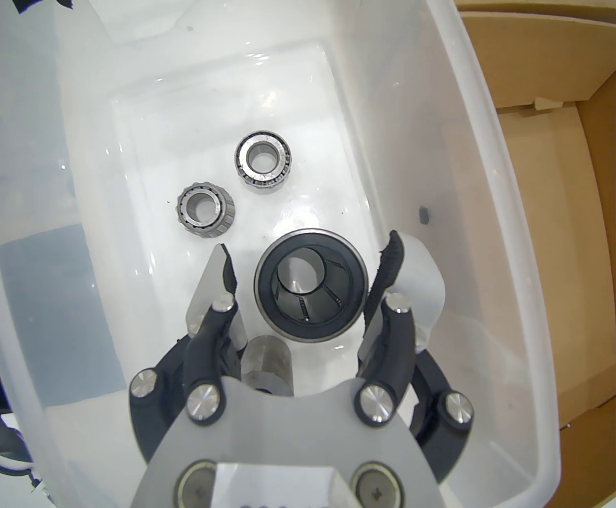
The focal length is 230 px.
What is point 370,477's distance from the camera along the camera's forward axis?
1.77 inches

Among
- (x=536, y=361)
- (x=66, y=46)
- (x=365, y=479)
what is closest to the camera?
(x=365, y=479)

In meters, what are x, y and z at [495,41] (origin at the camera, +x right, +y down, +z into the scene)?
(0.111, -0.116, 0.115)

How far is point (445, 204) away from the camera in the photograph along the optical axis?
10.3 cm

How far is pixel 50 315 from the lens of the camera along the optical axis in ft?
0.533

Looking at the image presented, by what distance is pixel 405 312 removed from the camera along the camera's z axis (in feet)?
0.255

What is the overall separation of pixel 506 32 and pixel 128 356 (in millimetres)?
319

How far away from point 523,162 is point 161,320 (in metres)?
0.308

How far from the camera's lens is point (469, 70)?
0.076 metres

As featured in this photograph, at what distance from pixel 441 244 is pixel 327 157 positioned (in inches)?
3.94

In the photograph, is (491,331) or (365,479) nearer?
(365,479)

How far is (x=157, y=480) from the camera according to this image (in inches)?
1.75

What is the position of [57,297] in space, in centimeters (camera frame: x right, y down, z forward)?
(-18.4, 3.9, 16.3)

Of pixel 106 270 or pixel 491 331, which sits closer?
pixel 491 331

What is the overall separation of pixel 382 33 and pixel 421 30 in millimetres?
33

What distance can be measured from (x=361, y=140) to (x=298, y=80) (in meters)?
0.067

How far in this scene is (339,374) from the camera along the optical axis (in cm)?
17.1

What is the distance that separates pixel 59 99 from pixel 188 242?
6.09 inches

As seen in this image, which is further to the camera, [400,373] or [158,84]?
[158,84]

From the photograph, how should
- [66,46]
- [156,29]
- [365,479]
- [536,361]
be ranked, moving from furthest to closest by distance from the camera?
[66,46]
[156,29]
[536,361]
[365,479]

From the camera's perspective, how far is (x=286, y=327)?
0.334 ft

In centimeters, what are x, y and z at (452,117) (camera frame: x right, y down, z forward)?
(5.9, -5.0, 8.5)

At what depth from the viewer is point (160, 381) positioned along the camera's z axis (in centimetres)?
6.8
